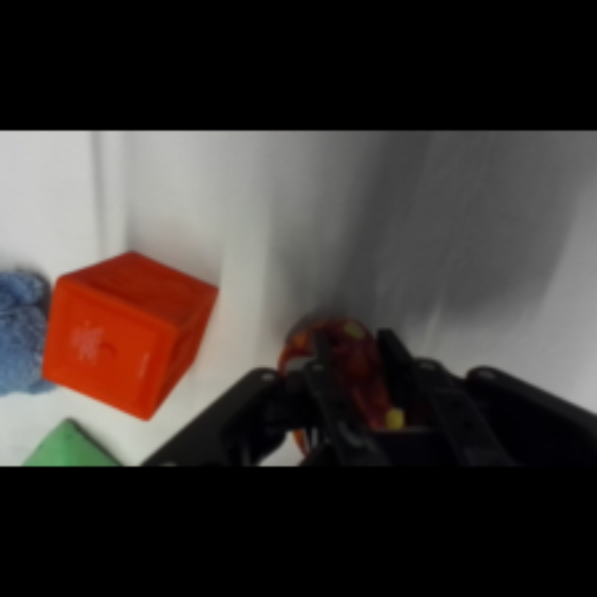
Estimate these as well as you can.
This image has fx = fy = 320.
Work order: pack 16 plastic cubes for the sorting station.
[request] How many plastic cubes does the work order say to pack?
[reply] The work order says to pack 16 plastic cubes.
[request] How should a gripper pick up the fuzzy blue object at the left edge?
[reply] Gently, with a soft squeeze.
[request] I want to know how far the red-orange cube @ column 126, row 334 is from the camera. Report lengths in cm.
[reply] 13.9 cm.
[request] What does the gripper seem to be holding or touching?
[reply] The gripper's fingers are around a reddish object with yellow patches.
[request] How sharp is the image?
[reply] Somewhat blurry and low resolution.
